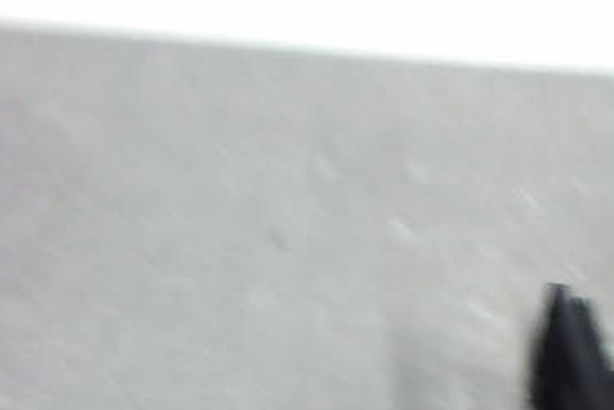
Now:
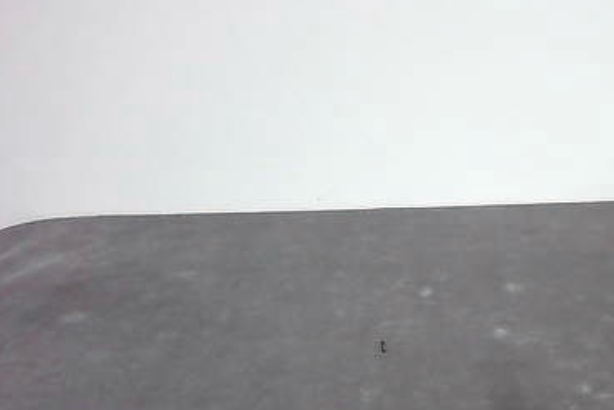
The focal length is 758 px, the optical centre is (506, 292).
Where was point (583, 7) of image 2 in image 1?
out of view
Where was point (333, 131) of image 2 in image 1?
out of view
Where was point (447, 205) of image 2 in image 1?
[356, 46]
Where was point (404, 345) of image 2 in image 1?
[300, 237]
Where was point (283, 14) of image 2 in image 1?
out of view
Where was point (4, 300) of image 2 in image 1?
out of view
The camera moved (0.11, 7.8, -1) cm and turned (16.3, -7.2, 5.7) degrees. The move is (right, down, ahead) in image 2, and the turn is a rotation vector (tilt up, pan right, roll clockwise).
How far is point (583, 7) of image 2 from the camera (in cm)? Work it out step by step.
Match in image 1: out of view, so can't triangulate
Depth ≈ 68.4 cm
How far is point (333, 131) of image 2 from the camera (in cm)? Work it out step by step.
Match in image 1: out of view, so can't triangulate
Depth ≈ 70.8 cm
